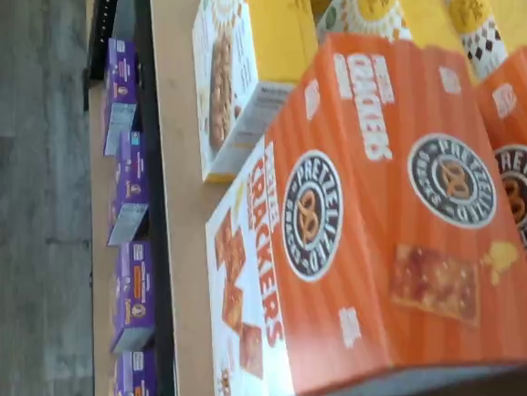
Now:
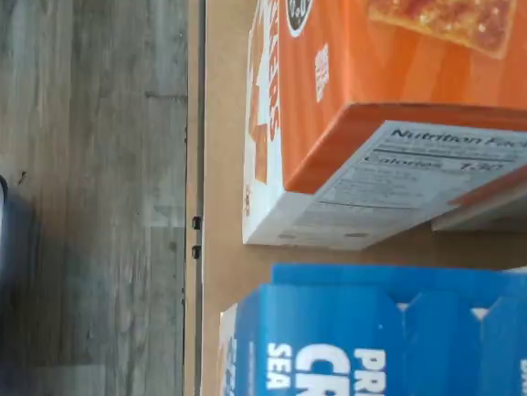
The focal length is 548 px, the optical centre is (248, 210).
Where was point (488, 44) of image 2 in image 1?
[468, 315]
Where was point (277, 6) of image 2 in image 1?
[267, 239]
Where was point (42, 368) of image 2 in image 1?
out of view
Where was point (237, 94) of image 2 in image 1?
[201, 280]
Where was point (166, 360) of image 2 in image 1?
out of view
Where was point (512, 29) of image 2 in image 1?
[479, 302]
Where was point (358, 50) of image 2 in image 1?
[389, 325]
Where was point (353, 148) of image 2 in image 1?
[375, 379]
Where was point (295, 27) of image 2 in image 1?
[303, 273]
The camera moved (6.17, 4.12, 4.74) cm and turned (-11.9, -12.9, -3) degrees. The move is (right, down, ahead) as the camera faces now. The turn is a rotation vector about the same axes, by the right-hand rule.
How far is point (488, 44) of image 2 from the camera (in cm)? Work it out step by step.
In image 1: (468, 315)
Lens distortion: small
Corrected for the turn = (468, 315) rotated by (11.9, 12.9, 3) degrees = (618, 221)
Disparity in y = 221 - 44 = 177 px
Pixels from centre = 221 - 210 = 11 px
Depth = (focal length * move down - pixels from centre * move ahead) / disparity = (548 * 4.12 - 11 * 4.74) / 177 = (2257.76 - 52.14) / 177 = 2205.62 / 177 = 12.5 cm
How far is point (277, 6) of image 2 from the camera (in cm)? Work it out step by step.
In image 1: (267, 239)
Lens distortion: small
Corrected for the turn = (267, 239) rotated by (11.9, 12.9, 3) degrees = (396, 127)
Disparity in y = 127 - 6 = 121 px
Pixels from centre = 127 - 210 = -83 px
Depth = (focal length * move down - pixels from centre * move ahead) / disparity = (548 * 4.12 - (-83) * 4.74) / 121 = (2257.76 - (-393.42)) / 121 = 2651.18 / 121 = 21.9 cm
